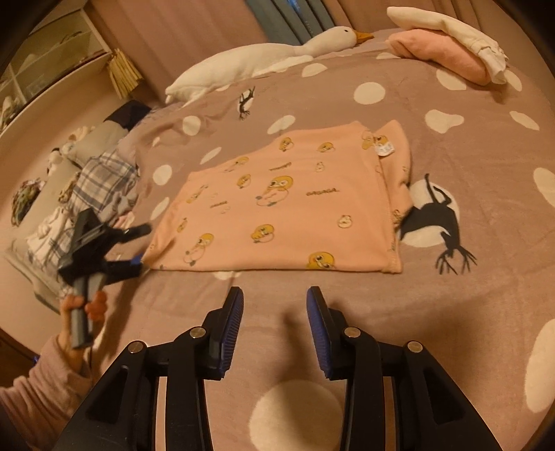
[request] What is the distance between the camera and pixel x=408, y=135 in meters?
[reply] 0.215
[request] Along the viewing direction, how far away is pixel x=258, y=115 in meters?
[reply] 0.465
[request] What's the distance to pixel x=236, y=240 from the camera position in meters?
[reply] 0.232
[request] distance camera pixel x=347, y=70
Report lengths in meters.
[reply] 0.351
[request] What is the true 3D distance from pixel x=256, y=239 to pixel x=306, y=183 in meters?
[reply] 0.085
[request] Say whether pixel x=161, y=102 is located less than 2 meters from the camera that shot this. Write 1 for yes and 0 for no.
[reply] 1
